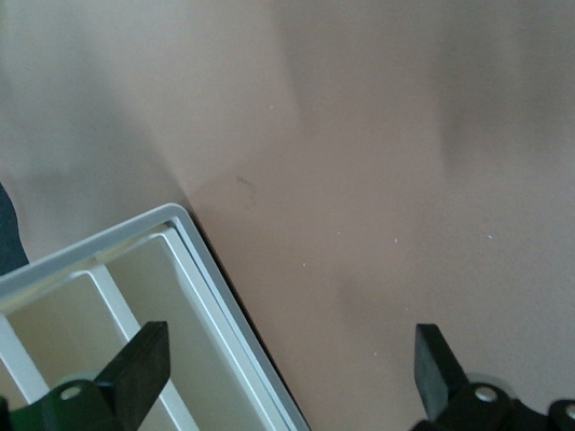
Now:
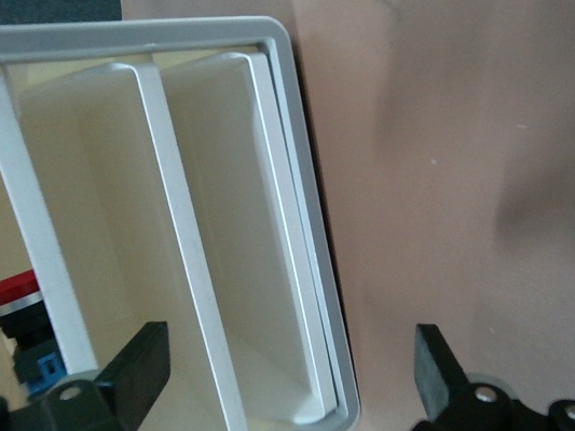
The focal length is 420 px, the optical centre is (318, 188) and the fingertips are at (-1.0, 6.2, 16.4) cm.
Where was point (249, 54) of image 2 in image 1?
[162, 231]
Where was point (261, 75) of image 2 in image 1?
[175, 242]
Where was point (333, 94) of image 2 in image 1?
[228, 238]
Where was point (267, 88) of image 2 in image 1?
[181, 249]
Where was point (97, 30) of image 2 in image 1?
[59, 257]
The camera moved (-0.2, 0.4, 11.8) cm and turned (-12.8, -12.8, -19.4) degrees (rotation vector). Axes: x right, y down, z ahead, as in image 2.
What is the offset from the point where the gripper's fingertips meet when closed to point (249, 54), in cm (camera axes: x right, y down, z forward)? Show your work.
Match in image 1: (162, 231)
Lens distortion: small
With the camera's turn undone = (162, 231) rotated by (12.8, 12.8, 19.4) degrees = (270, 102)
Shift in y = 102 − 54 = 48 px
Pixels from centre = 102 − 188 = -86 px
Depth = (focal length × move down − pixels from centre × move ahead) ÷ shift = (420 × 0.4 − (-86) × 11.8) ÷ 48 = (168 − (-1014.8)) ÷ 48 = 1182.8 ÷ 48 = 24.6 cm
Right of the camera = (x − centre x) × depth ÷ focal length = (249 − 318) × 24.6 ÷ 420 = -4.0 cm
Down from the camera = (y − centre y) × depth ÷ focal length = (54 − 188) × 24.6 ÷ 420 = -7.8 cm
Offset = (right, down, depth) − fingertips = (-4.0, -7.8, 24.6) − (-1.0, 6.2, 16.4) = (-3.0, -14.0, 8.2) cm
Between the fingers? no
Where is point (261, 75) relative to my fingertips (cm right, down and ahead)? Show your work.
Match in image 1: (175, 242)
Lens distortion: small
With the camera's turn undone = (175, 242) rotated by (12.8, 12.8, 19.4) degrees = (278, 116)
Shift in y = 116 − 75 = 41 px
Pixels from centre = 116 − 188 = -72 px
Depth = (focal length × move down − pixels from centre × move ahead) ÷ shift = (420 × 0.4 − (-72) × 11.8) ÷ 41 = (168 − (-849.6)) ÷ 41 = 1017.6 ÷ 41 = 24.8 cm
Right of the camera = (x − centre x) × depth ÷ focal length = (261 − 318) × 24.8 ÷ 420 = -3.4 cm
Down from the camera = (y − centre y) × depth ÷ focal length = (75 − 188) × 24.8 ÷ 420 = -6.7 cm
Offset = (right, down, depth) − fingertips = (-3.4, -6.7, 24.8) − (-1.0, 6.2, 16.4) = (-2.4, -12.9, 8.4) cm
Between the fingers? no
